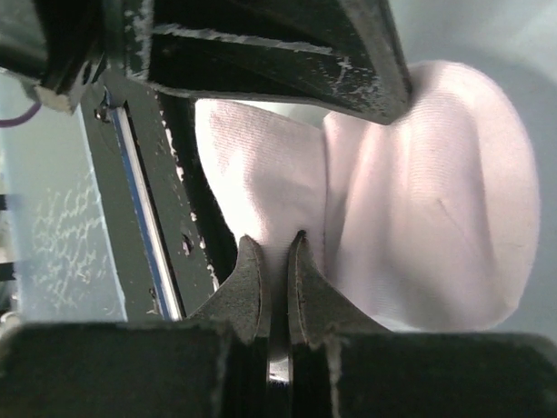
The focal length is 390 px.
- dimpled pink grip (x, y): not in the image
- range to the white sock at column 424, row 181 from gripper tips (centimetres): 5.8
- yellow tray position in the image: yellow tray not found
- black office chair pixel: black office chair not visible
